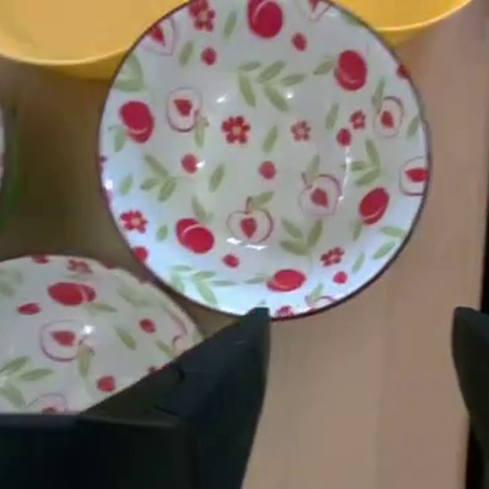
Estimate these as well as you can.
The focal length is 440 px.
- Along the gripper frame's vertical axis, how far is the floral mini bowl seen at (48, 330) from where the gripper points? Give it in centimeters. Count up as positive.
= -4.3
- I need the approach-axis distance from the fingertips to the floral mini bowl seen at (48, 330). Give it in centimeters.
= 6.9
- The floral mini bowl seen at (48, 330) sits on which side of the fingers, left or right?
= left
